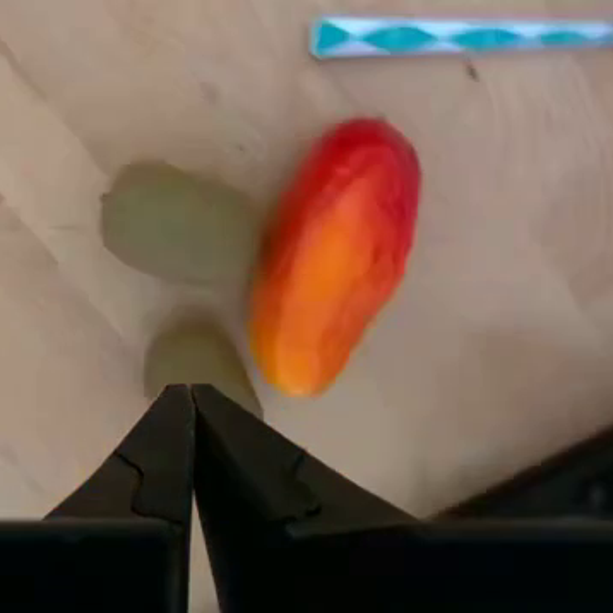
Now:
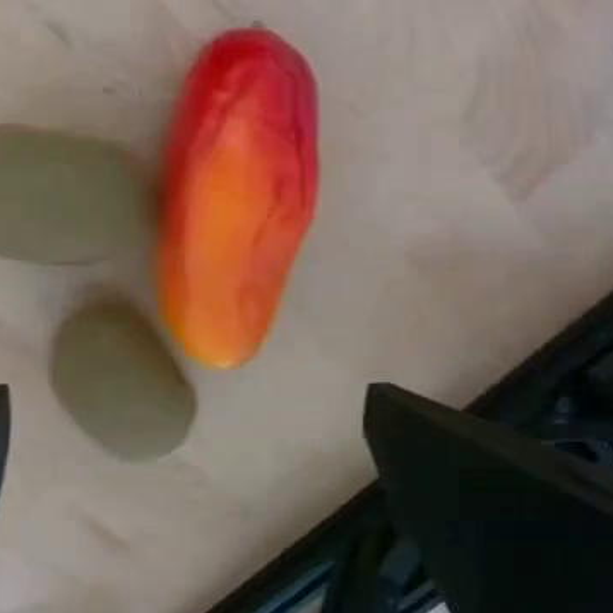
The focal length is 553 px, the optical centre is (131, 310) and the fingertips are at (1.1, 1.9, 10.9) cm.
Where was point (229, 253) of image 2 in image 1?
[322, 301]
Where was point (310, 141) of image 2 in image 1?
[410, 220]
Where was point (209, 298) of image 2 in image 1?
[298, 336]
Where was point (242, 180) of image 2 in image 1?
[347, 243]
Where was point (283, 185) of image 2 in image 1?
[380, 253]
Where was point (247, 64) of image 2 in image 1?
[369, 149]
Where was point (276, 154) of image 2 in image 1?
[380, 227]
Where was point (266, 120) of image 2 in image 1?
[377, 198]
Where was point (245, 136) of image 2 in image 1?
[357, 207]
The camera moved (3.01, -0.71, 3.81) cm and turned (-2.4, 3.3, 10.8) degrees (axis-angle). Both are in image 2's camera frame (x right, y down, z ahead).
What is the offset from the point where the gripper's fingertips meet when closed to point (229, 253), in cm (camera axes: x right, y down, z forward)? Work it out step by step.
Match in image 1: (322, 301)
Lens distortion: small
Corrected for the turn = (322, 301) rotated by (2.4, -3.3, -10.8) degrees = (281, 246)
Disparity in x = 281 - 229 = 52 px
Pixels from centre = 281 - 131 = 150 px
Depth = (focal length · move right - pixels from centre · move ahead) / disparity = (553 · 3.01 - 150 · 3.81) / 52 = (1664.53 - 571.5) / 52 = 1093.03 / 52 = 21.0 cm
Right of the camera = (x - centre x) · depth / focal length = (229 - 131) · 21.0 / 553 = 3.7 cm
Down from the camera = (y - centre y) · depth / focal length = (253 - 310) · 21.0 / 553 = -2.2 cm
Offset = (right, down, depth) - fingertips = (3.7, -2.2, 21.0) - (1.1, 1.9, 10.9) = (2.6, -4.1, 10.1) cm
Between the fingers? no
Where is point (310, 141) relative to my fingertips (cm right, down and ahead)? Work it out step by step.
Match in image 1: (410, 220)
Lens distortion: small
Corrected for the turn = (410, 220) rotated by (2.4, -3.3, -10.8) degrees = (350, 152)
Disparity in x = 350 - 310 = 40 px
Pixels from centre = 350 - 131 = 219 px
Depth = (focal length · move right - pixels from centre · move ahead) / disparity = (553 · 3.01 - 219 · 3.81) / 40 = (1664.53 - 834.39) / 40 = 830.14 / 40 = 20.8 cm
Right of the camera = (x - centre x) · depth / focal length = (310 - 131) · 20.8 / 553 = 6.7 cm
Down from the camera = (y - centre y) · depth / focal length = (141 - 310) · 20.8 / 553 = -6.4 cm
Offset = (right, down, depth) - fingertips = (6.7, -6.4, 20.8) - (1.1, 1.9, 10.9) = (5.6, -8.3, 9.9) cm
Between the fingers? no
